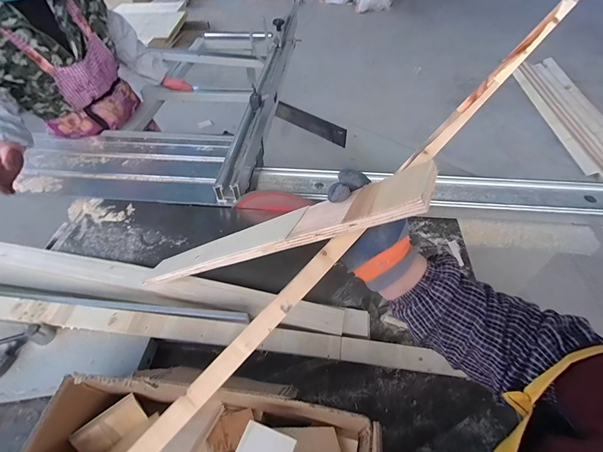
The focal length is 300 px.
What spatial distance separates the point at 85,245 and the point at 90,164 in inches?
14.33

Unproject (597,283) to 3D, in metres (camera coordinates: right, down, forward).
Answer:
(1.616, 0.316, 1.659)

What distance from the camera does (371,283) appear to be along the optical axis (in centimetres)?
36.2

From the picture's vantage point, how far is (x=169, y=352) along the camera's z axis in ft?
2.026

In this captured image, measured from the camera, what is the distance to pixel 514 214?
104.9cm

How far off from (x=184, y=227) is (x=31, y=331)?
1.224 ft

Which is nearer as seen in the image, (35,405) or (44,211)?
(35,405)

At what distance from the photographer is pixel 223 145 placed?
3.454 feet

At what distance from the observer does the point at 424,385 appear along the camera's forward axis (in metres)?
0.564

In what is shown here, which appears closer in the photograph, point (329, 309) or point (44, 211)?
point (329, 309)

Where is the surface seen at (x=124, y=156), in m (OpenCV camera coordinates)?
(-0.599, -0.237, 1.028)

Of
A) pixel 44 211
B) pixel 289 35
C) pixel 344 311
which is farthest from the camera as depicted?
pixel 44 211

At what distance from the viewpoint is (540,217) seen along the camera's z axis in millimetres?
1026

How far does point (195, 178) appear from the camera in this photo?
0.955 metres

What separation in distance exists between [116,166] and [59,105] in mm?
288

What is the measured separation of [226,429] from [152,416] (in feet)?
0.495

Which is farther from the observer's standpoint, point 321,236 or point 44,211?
point 44,211

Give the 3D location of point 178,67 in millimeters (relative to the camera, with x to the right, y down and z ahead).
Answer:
(-658, -847, 1623)

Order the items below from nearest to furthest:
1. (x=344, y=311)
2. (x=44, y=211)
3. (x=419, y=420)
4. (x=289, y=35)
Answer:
(x=419, y=420) < (x=344, y=311) < (x=289, y=35) < (x=44, y=211)

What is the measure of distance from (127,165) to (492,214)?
1249mm

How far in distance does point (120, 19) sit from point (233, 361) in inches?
52.81

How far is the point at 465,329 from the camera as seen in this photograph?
0.339 metres

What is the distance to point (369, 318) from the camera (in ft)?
2.098
